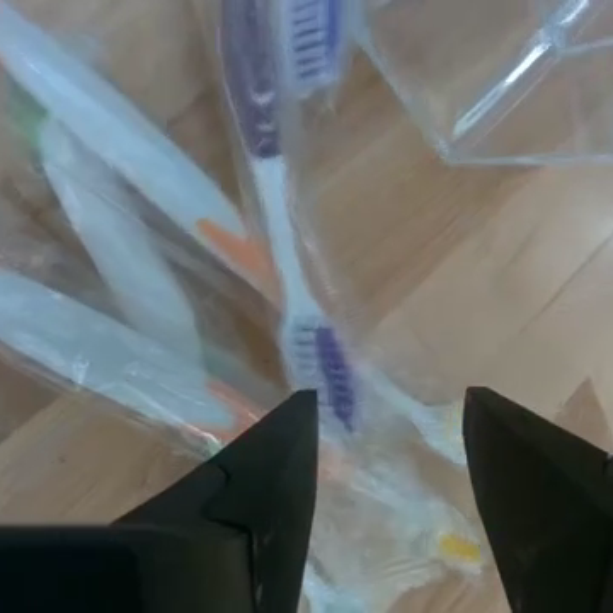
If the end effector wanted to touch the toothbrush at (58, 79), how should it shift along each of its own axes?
6.6 centimetres to the left, 6.2 centimetres up, 1.9 centimetres forward.

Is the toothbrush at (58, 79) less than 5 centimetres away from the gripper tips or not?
No.

